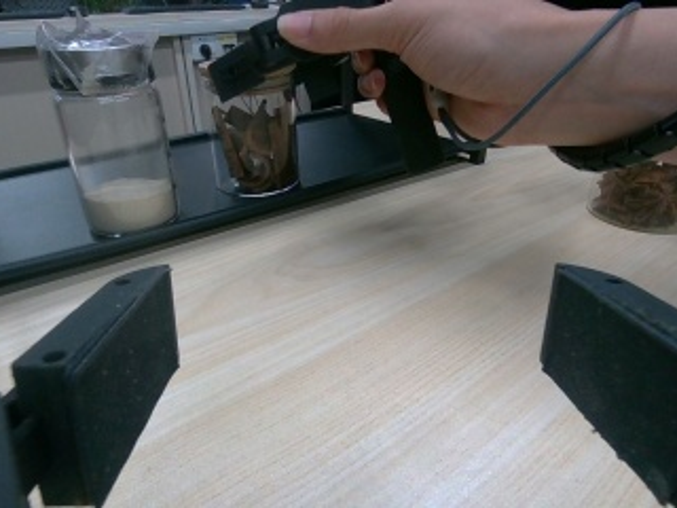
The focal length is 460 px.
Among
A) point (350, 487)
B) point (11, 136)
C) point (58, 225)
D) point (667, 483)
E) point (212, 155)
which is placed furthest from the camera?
point (11, 136)

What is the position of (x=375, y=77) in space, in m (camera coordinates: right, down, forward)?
(0.020, -0.099, 0.257)

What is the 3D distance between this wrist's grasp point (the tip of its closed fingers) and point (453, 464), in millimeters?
78

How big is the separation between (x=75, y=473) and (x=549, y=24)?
0.697 ft

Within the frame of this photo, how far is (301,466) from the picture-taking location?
149 millimetres

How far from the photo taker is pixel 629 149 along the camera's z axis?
0.20 metres

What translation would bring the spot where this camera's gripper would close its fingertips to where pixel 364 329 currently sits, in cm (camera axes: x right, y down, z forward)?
(0.7, 2.7, 9.8)

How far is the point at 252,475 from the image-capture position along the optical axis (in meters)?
0.15

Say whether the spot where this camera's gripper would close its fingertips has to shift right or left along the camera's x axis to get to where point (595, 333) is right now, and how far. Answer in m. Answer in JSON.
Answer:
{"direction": "right", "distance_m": 0.038}

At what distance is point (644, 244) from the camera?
28.1cm

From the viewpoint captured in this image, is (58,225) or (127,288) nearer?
(127,288)

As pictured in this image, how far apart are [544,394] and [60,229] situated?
0.957 ft

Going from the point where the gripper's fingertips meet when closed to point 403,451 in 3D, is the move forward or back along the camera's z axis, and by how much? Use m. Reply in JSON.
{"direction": "forward", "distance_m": 0.040}

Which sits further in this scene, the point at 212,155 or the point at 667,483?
the point at 212,155

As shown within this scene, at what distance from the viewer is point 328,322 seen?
216mm

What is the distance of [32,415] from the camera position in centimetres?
6.2

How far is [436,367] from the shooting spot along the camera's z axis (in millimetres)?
189

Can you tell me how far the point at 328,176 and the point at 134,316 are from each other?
0.30 m

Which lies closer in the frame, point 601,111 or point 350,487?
point 350,487

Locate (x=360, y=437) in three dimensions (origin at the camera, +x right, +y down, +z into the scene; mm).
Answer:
(7, 64, 160)

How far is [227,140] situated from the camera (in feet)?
1.04

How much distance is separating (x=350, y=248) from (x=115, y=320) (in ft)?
0.69

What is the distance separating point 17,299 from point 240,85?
6.76 inches

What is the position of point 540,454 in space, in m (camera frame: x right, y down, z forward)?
(0.067, 0.066, 0.154)

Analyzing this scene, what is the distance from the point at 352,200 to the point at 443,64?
0.505 ft

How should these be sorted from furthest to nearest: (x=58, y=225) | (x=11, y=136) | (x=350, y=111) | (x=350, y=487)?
(x=11, y=136) > (x=350, y=111) > (x=58, y=225) > (x=350, y=487)

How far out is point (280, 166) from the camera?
32.9 cm
